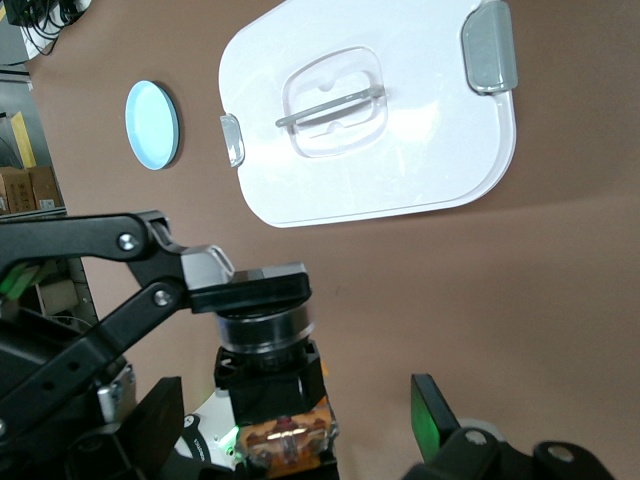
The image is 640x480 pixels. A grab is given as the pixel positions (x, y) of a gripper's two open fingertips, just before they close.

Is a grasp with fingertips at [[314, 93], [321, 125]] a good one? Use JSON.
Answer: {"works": true}

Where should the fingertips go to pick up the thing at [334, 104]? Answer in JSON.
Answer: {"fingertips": [[317, 95], [323, 122]]}

